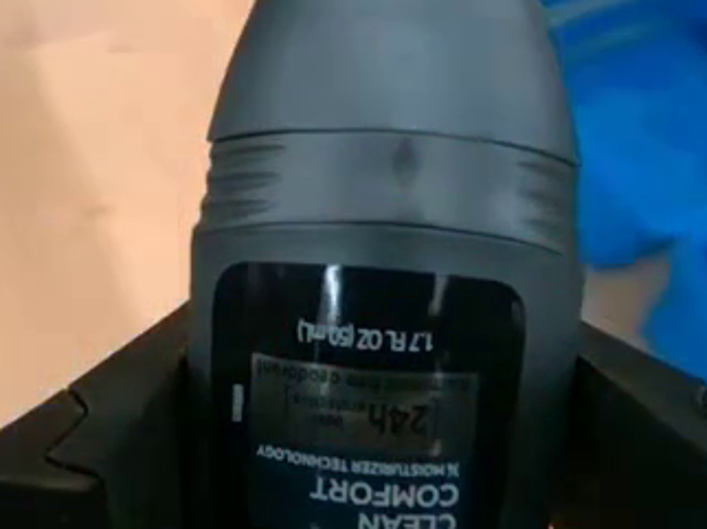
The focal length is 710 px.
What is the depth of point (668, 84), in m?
0.326
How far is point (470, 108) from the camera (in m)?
0.079
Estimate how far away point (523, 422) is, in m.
0.077
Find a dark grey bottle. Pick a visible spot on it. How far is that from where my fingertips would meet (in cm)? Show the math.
Where the fingertips would meet: pixel (358, 328), depth ≈ 10.9 cm
Dark grey bottle: pixel (387, 271), depth ≈ 7.3 cm
Ahead = object depth − fingertip depth = 7.3 − 10.9 = -3.6 cm
Right of the fingertips ≈ 0.0 cm
Down from the fingertips ≈ -1.2 cm
Distance = √(ahead² + right² + down²) = √((-3.6)² + 0.0² + (-1.2)²) = 3.8 cm
